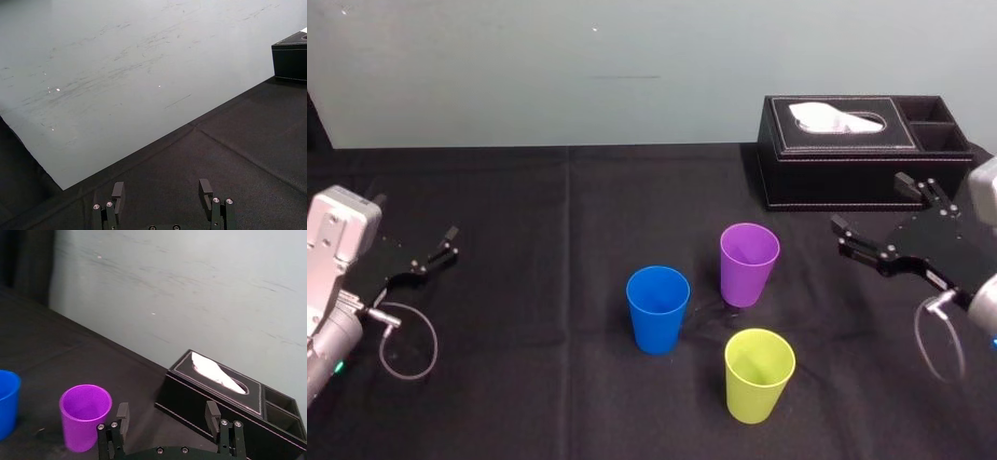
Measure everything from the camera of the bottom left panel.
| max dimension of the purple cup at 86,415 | 9.2 cm |
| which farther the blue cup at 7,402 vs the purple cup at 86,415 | The purple cup |
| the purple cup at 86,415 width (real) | 5.7 cm |
